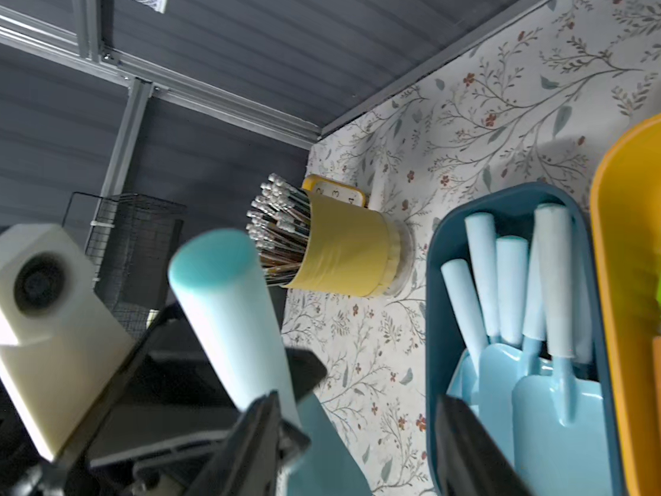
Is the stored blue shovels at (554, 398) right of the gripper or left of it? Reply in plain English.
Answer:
The stored blue shovels at (554, 398)? right.
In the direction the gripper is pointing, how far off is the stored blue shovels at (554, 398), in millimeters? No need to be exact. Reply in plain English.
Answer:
132 millimetres.
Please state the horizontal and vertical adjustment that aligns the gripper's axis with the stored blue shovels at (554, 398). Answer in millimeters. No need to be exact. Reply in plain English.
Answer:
You'd move 137 millimetres to the right and 162 millimetres down.
